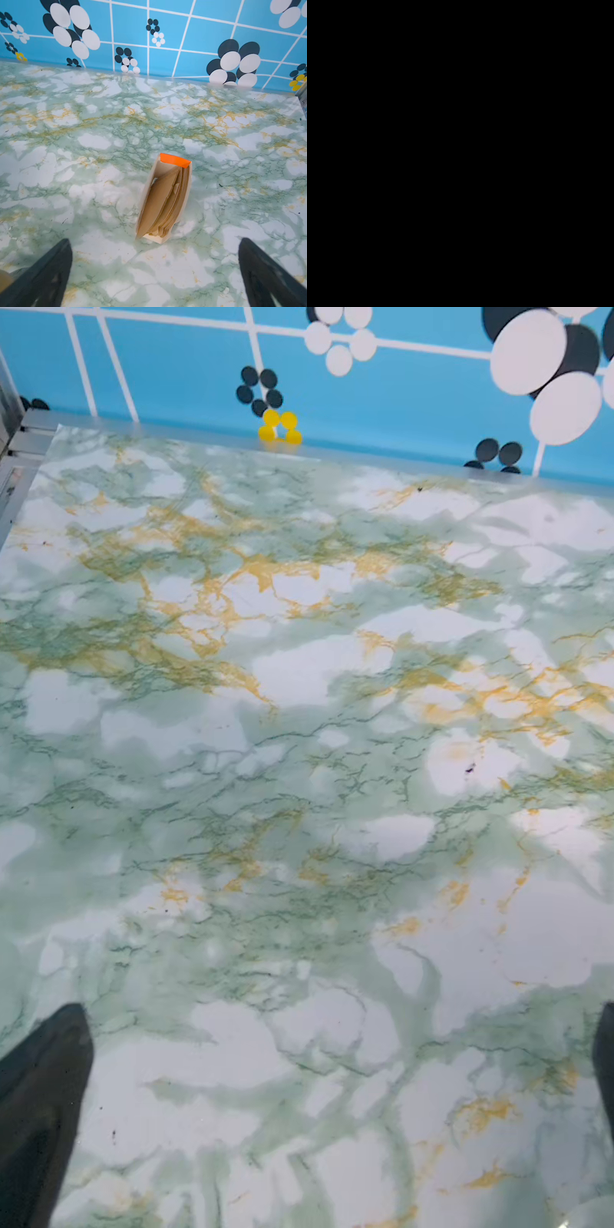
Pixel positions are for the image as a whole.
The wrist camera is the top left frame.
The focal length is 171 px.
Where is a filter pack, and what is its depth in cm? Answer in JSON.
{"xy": [165, 196], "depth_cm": 27.2}
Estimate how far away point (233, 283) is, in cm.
28.8
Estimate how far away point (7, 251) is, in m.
0.31
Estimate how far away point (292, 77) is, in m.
0.52
